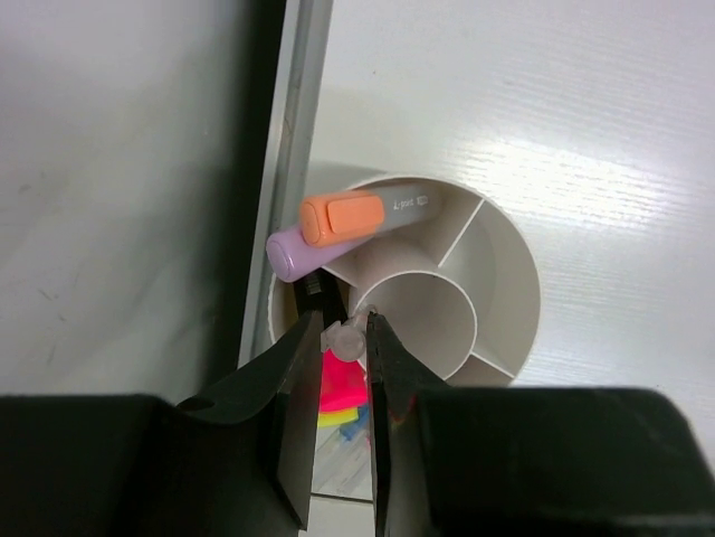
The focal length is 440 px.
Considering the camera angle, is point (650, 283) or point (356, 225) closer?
point (356, 225)

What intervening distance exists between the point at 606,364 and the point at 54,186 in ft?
1.255

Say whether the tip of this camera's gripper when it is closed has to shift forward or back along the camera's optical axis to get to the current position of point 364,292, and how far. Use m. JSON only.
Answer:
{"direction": "forward", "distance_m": 0.058}

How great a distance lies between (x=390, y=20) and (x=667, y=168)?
0.223 m

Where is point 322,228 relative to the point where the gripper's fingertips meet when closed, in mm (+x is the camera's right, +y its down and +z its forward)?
(-10, -36, 41)

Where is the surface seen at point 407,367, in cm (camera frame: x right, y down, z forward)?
(1.0, 2.1, 9.5)

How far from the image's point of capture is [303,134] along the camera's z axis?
0.314m

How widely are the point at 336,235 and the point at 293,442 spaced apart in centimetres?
11.3

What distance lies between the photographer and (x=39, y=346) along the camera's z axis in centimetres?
19.8

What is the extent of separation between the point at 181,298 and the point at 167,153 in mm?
133

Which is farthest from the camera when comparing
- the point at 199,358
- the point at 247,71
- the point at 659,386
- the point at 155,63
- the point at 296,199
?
the point at 199,358

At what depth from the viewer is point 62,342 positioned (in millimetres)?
214

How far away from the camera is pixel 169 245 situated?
1.060 ft

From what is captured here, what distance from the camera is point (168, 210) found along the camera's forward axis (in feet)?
1.011

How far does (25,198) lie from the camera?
171 millimetres

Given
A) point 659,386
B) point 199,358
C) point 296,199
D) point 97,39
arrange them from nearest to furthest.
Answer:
point 97,39 → point 296,199 → point 659,386 → point 199,358

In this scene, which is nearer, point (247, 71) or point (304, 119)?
point (304, 119)

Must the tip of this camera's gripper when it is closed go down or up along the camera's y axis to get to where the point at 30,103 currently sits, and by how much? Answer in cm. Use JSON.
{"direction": "up", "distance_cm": 8.1}

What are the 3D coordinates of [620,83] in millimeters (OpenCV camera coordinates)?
(179, -128, 299)

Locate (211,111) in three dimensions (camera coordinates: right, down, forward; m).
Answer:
(-0.121, -0.127, 0.350)

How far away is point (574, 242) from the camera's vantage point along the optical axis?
1.063 feet

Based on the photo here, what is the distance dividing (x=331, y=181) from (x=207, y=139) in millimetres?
121

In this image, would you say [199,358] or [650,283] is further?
[199,358]

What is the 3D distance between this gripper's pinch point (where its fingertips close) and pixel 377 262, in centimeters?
8.1

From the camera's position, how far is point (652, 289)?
33.4 centimetres

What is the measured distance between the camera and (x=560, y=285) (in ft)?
1.087

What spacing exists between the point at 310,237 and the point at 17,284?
4.73 inches
